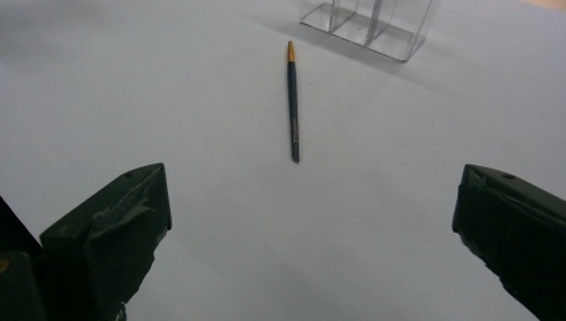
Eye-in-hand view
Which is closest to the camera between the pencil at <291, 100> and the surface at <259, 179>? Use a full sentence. Out of the pencil at <291, 100> and the surface at <259, 179>, closest to the camera is the surface at <259, 179>.
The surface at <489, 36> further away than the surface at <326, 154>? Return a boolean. True
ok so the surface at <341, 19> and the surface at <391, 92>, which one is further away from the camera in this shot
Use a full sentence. Of the surface at <341, 19> and the surface at <391, 92>, the one farther from the camera is the surface at <341, 19>.
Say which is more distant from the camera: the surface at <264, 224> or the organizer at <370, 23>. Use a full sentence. Between the organizer at <370, 23> and the surface at <264, 224>, the one that lies farther from the camera is the organizer at <370, 23>.
